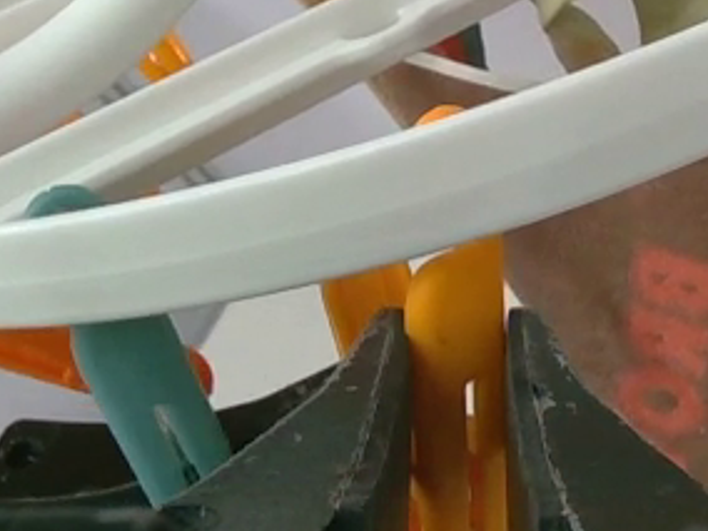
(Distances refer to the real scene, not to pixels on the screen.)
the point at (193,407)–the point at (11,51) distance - 11.7cm
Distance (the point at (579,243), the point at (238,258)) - 30.0cm
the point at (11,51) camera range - 23.4cm
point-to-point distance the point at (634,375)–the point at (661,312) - 3.2cm
